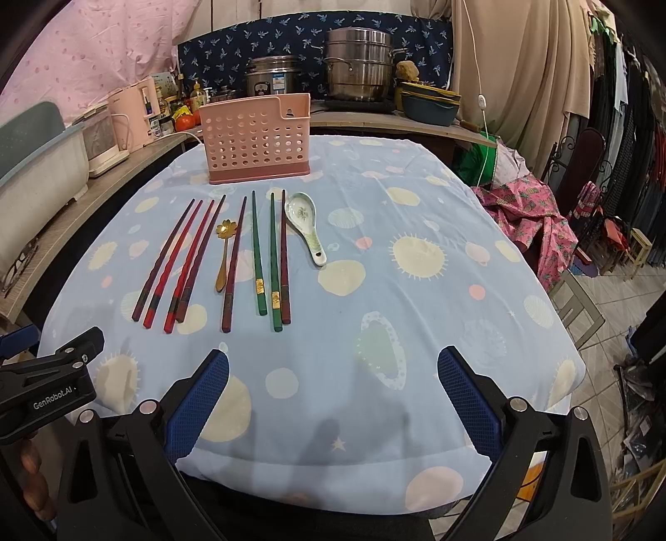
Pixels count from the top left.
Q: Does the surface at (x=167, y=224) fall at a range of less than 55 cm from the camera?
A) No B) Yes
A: B
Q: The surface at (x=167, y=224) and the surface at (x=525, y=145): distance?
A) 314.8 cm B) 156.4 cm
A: B
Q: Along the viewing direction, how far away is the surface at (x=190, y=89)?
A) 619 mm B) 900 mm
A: B
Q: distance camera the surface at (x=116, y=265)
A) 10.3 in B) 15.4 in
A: A
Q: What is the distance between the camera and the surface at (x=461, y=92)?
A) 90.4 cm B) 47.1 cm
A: A
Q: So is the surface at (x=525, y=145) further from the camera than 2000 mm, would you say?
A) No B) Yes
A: A
